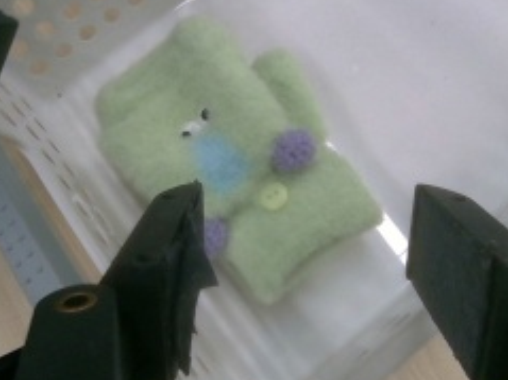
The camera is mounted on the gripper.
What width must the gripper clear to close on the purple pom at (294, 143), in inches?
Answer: 0.6 in
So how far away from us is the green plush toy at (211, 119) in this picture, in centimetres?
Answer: 17.8 cm
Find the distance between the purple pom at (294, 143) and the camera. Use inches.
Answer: 6.6 in
